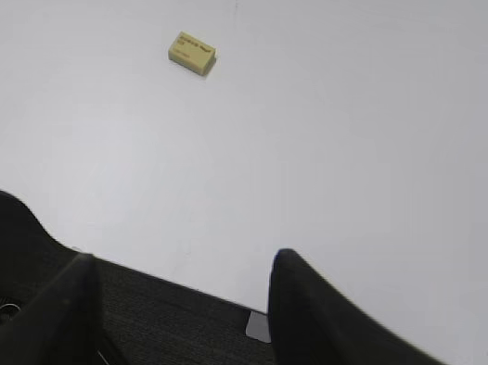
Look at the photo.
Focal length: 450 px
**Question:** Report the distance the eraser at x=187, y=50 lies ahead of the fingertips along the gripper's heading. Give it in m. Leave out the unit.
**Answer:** 0.269

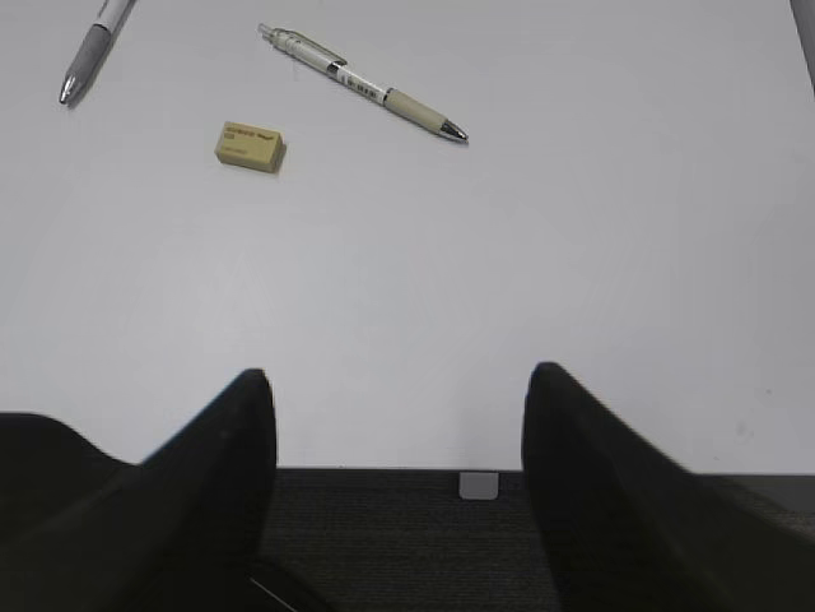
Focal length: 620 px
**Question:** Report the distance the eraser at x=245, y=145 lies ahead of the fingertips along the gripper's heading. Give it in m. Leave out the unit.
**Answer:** 0.252

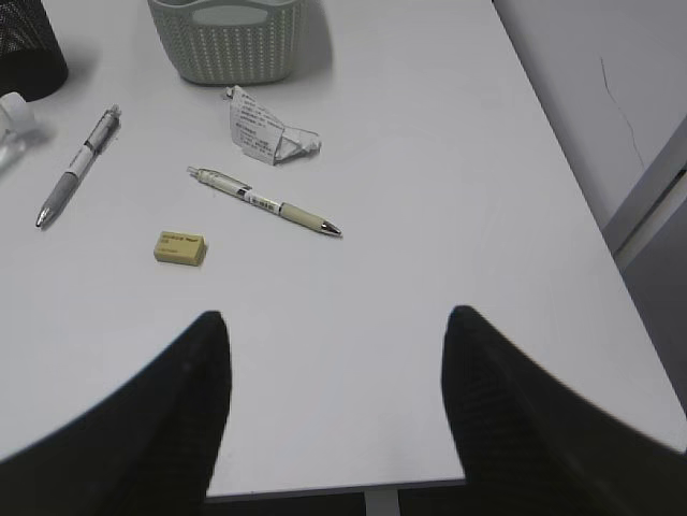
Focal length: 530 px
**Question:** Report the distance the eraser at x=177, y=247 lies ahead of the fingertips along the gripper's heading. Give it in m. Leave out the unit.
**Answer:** 0.262

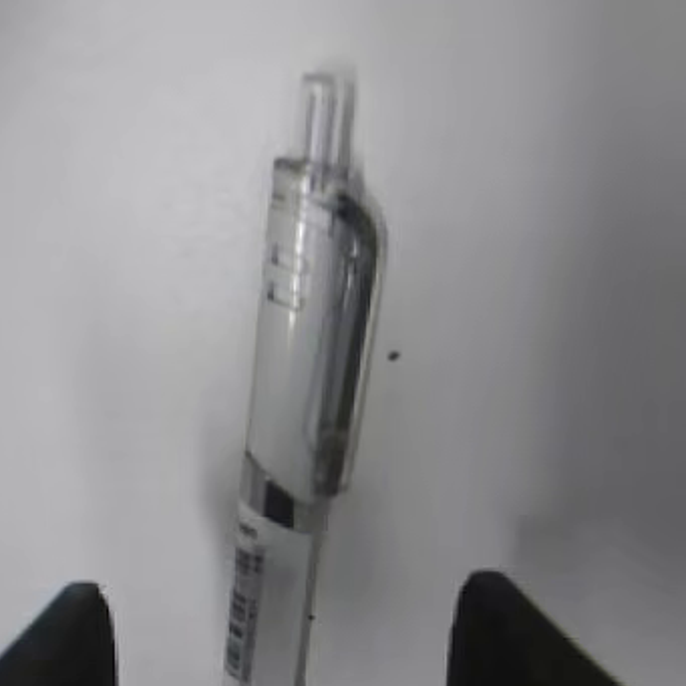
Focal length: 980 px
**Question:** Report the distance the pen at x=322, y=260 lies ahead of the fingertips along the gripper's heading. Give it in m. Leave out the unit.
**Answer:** 0.034

